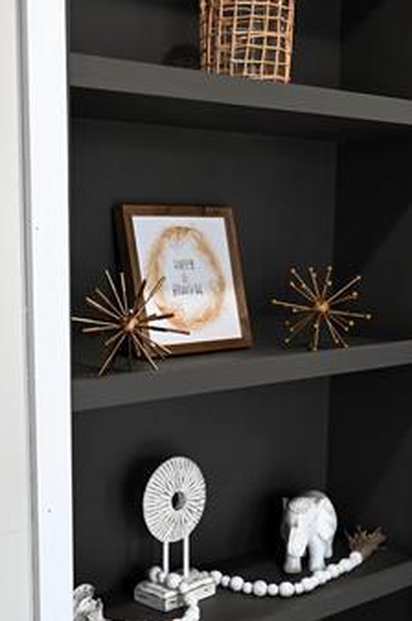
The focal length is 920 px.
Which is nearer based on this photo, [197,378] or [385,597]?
[197,378]

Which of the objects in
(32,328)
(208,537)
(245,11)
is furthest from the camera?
(208,537)

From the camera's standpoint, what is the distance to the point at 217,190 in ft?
5.83

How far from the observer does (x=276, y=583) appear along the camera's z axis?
169 centimetres

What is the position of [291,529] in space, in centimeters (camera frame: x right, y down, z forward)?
(16, 41, 171)

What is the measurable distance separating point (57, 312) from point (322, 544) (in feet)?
2.66

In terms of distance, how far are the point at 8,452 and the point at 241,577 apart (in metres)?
0.71

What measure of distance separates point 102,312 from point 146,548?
45 centimetres

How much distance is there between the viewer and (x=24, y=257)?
118 centimetres

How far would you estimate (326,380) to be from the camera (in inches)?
78.6

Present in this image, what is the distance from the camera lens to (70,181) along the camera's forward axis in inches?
61.4

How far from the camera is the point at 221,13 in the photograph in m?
1.51

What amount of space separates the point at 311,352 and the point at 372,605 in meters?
0.68

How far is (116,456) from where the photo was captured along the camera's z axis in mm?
1632

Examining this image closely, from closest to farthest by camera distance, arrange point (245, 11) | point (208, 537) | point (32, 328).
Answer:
point (32, 328) < point (245, 11) < point (208, 537)

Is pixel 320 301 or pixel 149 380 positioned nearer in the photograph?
pixel 149 380

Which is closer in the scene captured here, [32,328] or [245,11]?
[32,328]

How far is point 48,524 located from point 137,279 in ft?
1.66

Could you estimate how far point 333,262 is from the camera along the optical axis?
199cm

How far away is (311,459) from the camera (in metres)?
1.99

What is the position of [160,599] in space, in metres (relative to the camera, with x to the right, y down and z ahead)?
(-0.08, 0.50, 1.55)

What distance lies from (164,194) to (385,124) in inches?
15.7

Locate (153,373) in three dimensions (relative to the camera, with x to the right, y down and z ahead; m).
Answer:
(-0.08, 0.09, 1.34)
